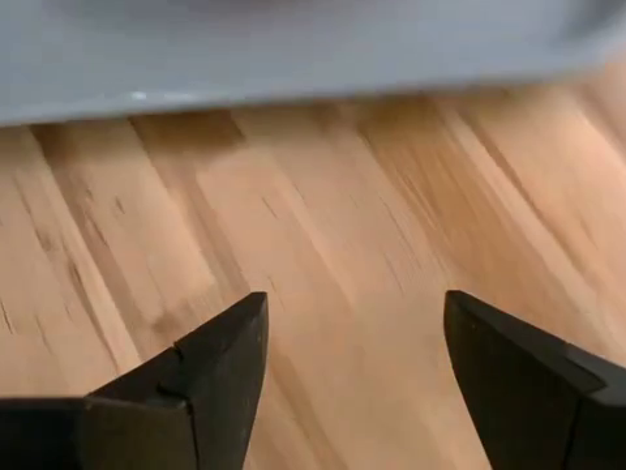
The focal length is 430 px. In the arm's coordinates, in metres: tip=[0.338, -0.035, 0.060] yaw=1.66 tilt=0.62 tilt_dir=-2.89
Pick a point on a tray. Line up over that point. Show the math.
Tray: at (288, 54)
Where the gripper would land: (363, 323)
Gap right in the picture ~ -0.033 m
Gap up in the picture ~ 0.127 m
Picture right, in the arm's axes = (cos(yaw), sin(yaw)) = (cos(1.66), sin(1.66)) = (-0.089, 0.996)
Picture up, in the arm's axes = (-sin(yaw), cos(yaw)) = (-0.996, -0.089)
Move = gap right * picture right + gap up * picture up = -0.033 * (-0.089, 0.996) + 0.127 * (-0.996, -0.089) = (-0.124, -0.044) m
New position = tip + move = (0.338, -0.035) + (-0.124, -0.044) = (0.214, -0.079) m
Distance to move = sqrt((-0.124)**2 + (-0.044)**2) = 0.132 m
Already lined up (within 0.02 m)? 0.132 >= 0.02, so no
